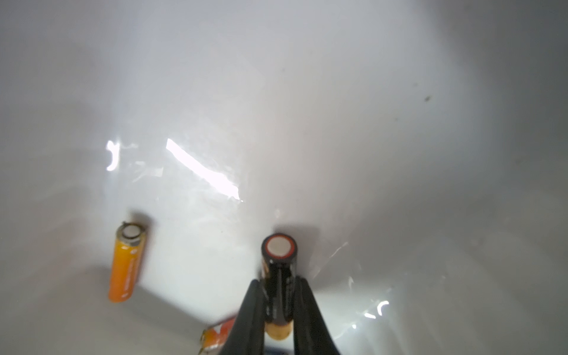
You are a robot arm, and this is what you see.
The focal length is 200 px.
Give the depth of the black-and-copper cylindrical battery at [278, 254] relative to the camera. 7.3 centimetres.
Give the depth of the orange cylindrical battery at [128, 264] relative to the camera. 8.9 centimetres.
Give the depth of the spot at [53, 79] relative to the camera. 6.2 centimetres.
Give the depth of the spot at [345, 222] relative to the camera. 7.9 centimetres.
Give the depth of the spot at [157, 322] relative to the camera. 11.8 centimetres.
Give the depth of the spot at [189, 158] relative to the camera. 7.2 centimetres.
